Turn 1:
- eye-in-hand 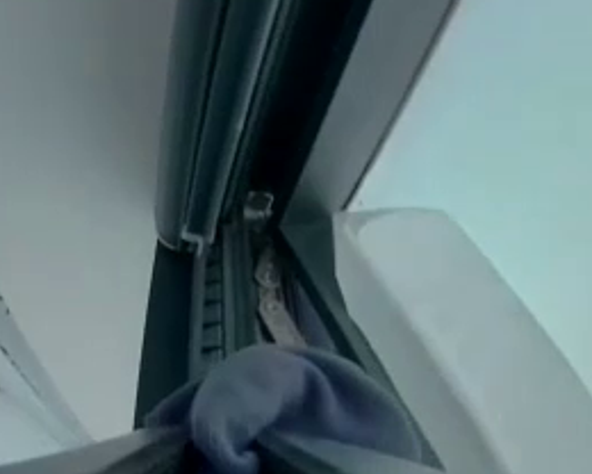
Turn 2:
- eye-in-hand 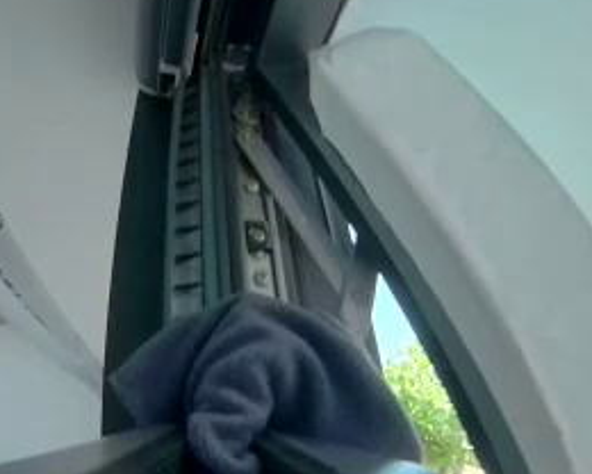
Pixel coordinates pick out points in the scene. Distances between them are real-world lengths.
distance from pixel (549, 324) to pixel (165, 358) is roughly 6.7 in
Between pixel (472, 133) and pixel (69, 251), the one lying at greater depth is pixel (69, 251).
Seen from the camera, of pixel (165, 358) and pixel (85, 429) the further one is pixel (85, 429).
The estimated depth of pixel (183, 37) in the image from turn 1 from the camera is 4.6 in.
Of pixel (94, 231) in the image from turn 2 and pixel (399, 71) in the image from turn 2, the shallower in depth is pixel (399, 71) in the image from turn 2.
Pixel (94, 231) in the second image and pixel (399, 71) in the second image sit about 20.8 in from each other.
